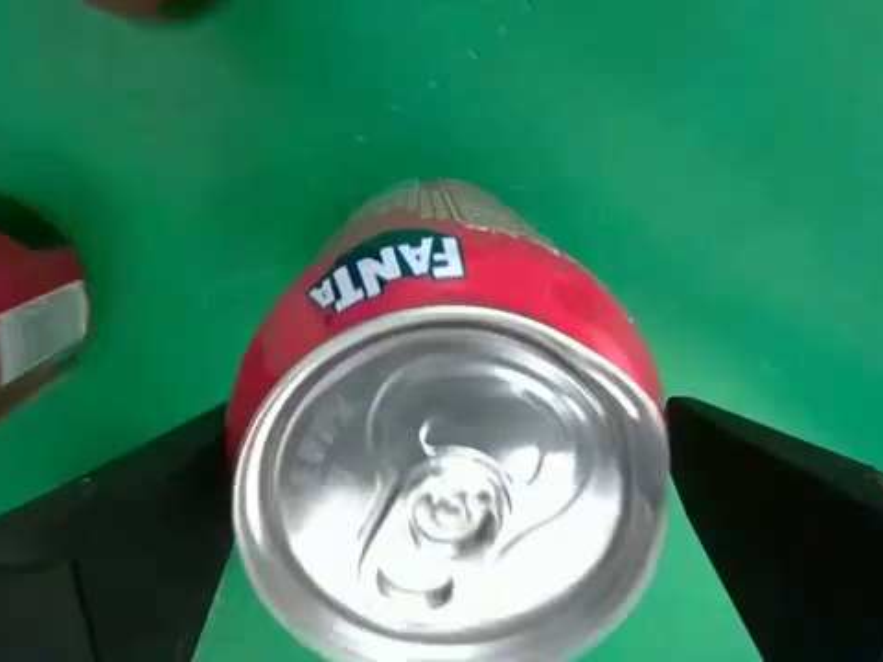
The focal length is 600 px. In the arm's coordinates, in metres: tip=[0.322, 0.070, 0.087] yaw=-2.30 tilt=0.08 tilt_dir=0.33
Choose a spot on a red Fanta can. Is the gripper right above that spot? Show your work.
Red Fanta can: pixel (449, 458)
Going straight down, the gripper lands at: (476, 429)
Offset right in the picture ~ -0.004 m
Offset up in the picture ~ 0.012 m, ignoring height (the point only appears below the landing spot because of the viewpoint)
Picture right, in the arm's axes = (cos(yaw), sin(yaw)) = (cos(-2.30), sin(-2.30)) = (-0.666, -0.746)
Picture up, in the arm's axes = (-sin(yaw), cos(yaw)) = (0.746, -0.666)
Move = offset right * picture right + offset up * picture up = -0.004 * (-0.666, -0.746) + 0.012 * (0.746, -0.666) = (0.012, -0.005) m
Goal = tip + move = (0.322, 0.070) + (0.012, -0.005) = (0.334, 0.065) m
Distance to move = sqrt(0.012**2 + (-0.005)**2) = 0.013 m
Lined up (within 0.02 m)? 0.013 < 0.02, so yes
